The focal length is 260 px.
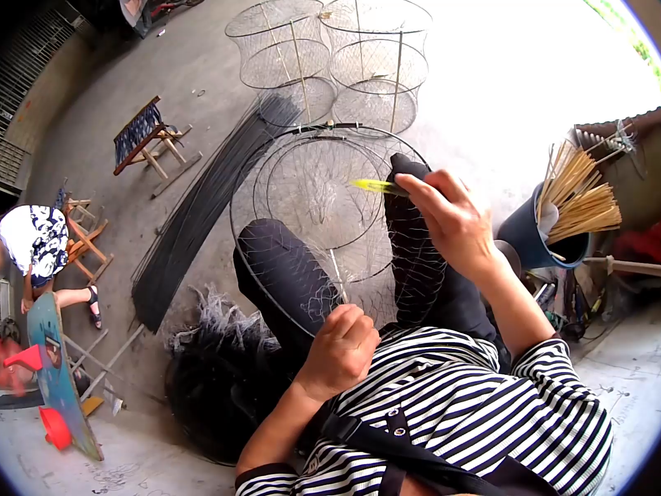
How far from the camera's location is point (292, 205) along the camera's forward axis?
2.740 ft

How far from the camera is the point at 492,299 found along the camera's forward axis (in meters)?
0.262

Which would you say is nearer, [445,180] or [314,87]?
[445,180]

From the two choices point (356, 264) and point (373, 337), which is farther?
point (356, 264)

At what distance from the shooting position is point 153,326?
84.7 cm

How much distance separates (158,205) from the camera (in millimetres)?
952

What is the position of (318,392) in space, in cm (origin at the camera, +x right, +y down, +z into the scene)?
(-1.3, 18.5, 28.9)

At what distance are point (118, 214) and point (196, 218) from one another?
61.6cm

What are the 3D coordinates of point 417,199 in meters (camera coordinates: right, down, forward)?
(0.088, -0.048, 0.244)

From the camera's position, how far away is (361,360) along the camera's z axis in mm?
280

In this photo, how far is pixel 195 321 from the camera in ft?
2.751

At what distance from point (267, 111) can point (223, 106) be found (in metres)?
0.295

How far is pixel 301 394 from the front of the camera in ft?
0.962

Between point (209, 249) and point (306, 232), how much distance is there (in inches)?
15.38

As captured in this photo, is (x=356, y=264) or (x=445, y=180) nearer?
(x=445, y=180)

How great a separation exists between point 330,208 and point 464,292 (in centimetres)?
53.3

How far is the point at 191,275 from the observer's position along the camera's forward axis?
85.5cm

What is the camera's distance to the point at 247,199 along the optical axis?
88.0 centimetres

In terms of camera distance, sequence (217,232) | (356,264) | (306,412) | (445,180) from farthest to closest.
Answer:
1. (217,232)
2. (356,264)
3. (306,412)
4. (445,180)

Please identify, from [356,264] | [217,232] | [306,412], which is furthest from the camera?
[217,232]

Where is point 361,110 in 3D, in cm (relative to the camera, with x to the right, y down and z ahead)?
(12.5, -53.3, 88.3)

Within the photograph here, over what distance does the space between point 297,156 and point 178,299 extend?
71.5 cm

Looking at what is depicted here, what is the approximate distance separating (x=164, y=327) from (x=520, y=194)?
1.490 m
